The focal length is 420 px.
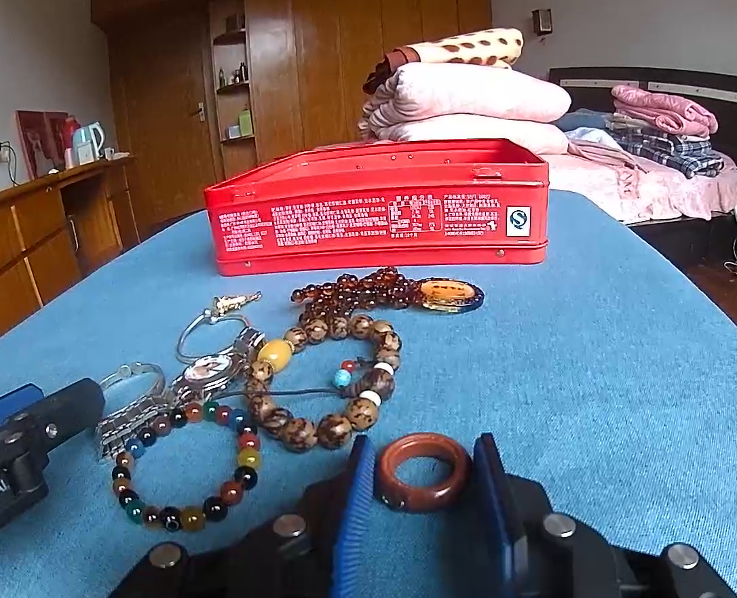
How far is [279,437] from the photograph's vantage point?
5.46 inches

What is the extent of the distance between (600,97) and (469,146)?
2.843 metres

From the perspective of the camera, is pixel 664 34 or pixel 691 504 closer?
pixel 691 504

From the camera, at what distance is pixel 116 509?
0.115m

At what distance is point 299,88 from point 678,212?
2.985 metres

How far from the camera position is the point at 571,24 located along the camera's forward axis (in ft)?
8.200

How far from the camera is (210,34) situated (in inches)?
117.84

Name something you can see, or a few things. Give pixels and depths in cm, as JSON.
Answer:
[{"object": "blue cloth", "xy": [627, 378], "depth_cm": 14.4}]

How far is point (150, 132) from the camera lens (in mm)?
3353

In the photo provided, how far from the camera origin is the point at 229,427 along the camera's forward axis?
0.495 ft

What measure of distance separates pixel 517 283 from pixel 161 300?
0.830 ft

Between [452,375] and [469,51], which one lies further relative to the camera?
[469,51]

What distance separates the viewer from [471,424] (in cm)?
13.6

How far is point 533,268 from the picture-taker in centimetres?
25.8

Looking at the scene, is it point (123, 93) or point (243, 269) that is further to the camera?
point (123, 93)

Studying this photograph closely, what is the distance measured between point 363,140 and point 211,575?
164.5 cm

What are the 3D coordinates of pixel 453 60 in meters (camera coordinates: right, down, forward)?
(0.243, -0.773, 1.163)

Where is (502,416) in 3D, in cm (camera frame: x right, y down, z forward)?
(4.7, 4.1, 13.7)
